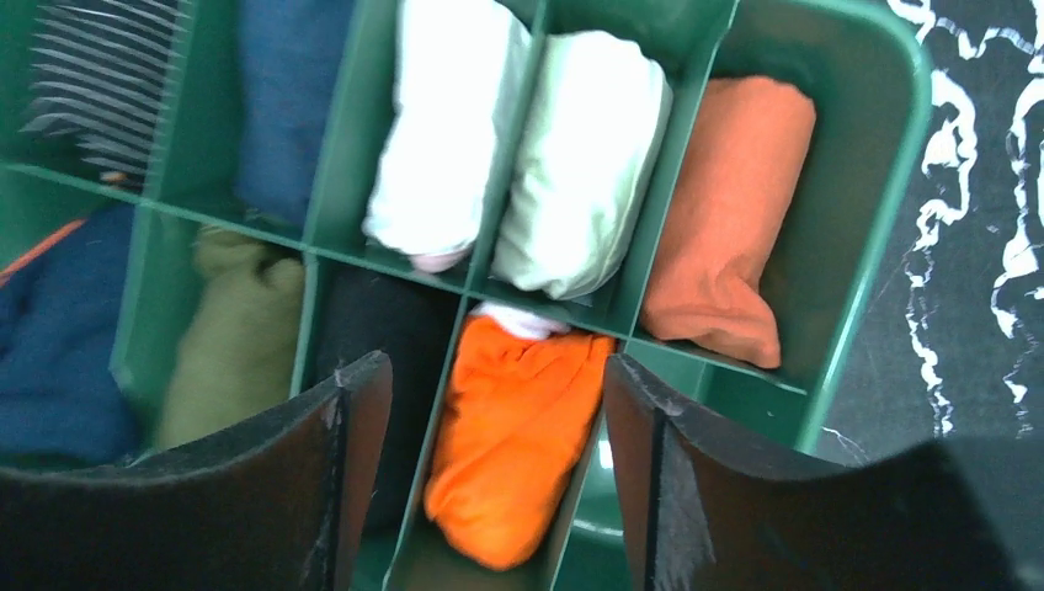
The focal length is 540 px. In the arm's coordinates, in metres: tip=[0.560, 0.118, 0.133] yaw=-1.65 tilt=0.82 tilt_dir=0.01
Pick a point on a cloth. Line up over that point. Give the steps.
Cloth: pixel (704, 307)
Spot straight below the gripper: (509, 343)
Offset right in the image ≈ 0.070 m
Offset up in the image ≈ 0.013 m
Image right, in the arm's axes = (cos(yaw), sin(yaw)) = (cos(-1.65), sin(-1.65)) = (-0.079, -0.997)
Image up, in the arm's axes = (-sin(yaw), cos(yaw)) = (0.997, -0.079)
Move = offset right × image right + offset up × image up = 0.070 × (-0.079, -0.997) + 0.013 × (0.997, -0.079) = (0.007, -0.071) m
Goal = tip + move = (0.560, 0.118) + (0.007, -0.071) = (0.567, 0.047) m
Distance to move = √(0.007² + (-0.071)²) = 0.071 m
Lined up to begin with (within 0.02 m)? 0.071 ≥ 0.02, so no
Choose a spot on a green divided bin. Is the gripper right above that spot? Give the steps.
Green divided bin: pixel (831, 46)
Spot straight below the gripper: (509, 343)
Offset right in the image ≈ 0.106 m
Offset up in the image ≈ 0.098 m
Image right, in the arm's axes = (cos(yaw), sin(yaw)) = (cos(-1.65), sin(-1.65)) = (-0.079, -0.997)
Image up, in the arm's axes = (-sin(yaw), cos(yaw)) = (0.997, -0.079)
Move = offset right × image right + offset up × image up = 0.106 × (-0.079, -0.997) + 0.098 × (0.997, -0.079) = (0.089, -0.113) m
Goal = tip + move = (0.560, 0.118) + (0.089, -0.113) = (0.649, 0.005) m
Distance to move = √(0.089² + (-0.113)²) = 0.144 m
Lined up (within 0.02 m)? 0.144 ≥ 0.02, so no
